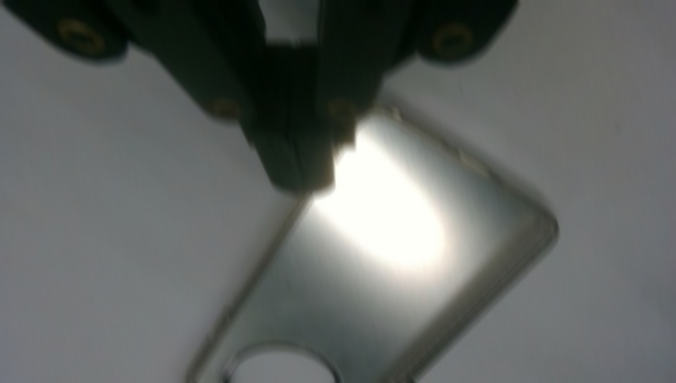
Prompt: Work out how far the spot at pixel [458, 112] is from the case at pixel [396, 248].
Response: 5.2cm or so.

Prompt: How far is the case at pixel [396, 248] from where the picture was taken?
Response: About 12.6cm from the camera.

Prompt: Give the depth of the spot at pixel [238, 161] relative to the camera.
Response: That's 11.5cm.

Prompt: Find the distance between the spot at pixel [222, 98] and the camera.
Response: Estimated at 6.2cm.

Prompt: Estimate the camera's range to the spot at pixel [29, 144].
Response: Maybe 11.4cm.

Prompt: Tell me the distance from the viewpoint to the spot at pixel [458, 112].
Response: Close to 10.6cm.

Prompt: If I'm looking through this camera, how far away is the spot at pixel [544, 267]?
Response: About 12.9cm from the camera.

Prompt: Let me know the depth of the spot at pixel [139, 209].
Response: Approximately 12.3cm.

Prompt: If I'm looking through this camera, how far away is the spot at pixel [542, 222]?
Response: Around 12.1cm.

